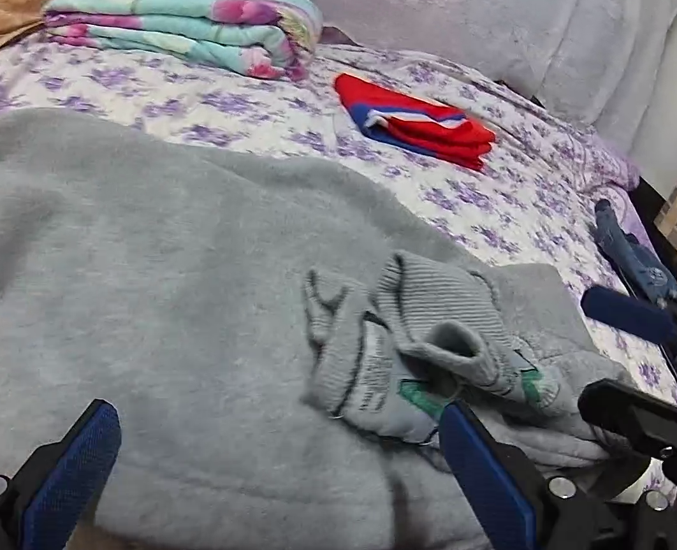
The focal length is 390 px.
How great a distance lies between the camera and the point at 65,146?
14.8 centimetres

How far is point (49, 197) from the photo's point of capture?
0.434ft

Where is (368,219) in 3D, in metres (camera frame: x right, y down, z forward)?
(0.020, -0.036, 0.257)

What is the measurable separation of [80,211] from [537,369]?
0.206 meters

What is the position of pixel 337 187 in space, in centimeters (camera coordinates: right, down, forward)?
(0.0, -5.8, 25.6)

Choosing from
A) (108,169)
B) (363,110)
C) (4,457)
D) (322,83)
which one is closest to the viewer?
(4,457)

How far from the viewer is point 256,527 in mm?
102

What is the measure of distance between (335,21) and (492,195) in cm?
62.0

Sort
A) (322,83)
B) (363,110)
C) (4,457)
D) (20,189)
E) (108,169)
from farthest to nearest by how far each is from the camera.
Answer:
(322,83) > (363,110) > (108,169) > (20,189) > (4,457)

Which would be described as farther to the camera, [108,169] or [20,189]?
[108,169]

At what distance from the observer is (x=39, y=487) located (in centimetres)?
5.4

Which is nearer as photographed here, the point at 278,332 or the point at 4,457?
the point at 4,457

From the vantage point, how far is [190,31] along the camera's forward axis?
1.522 feet

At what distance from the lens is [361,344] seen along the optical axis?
0.487 ft

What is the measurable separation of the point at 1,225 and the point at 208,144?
0.697ft

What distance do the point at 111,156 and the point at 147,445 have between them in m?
0.133

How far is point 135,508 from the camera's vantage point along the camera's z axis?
0.282 ft

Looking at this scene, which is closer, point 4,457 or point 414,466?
point 4,457

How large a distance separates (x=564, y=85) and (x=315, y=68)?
2.287ft

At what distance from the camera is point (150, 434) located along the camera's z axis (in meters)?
0.104

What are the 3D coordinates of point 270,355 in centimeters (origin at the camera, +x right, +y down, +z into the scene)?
(-2.6, 3.1, 14.8)

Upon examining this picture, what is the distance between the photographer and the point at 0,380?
0.086 metres

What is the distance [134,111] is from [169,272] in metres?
0.255
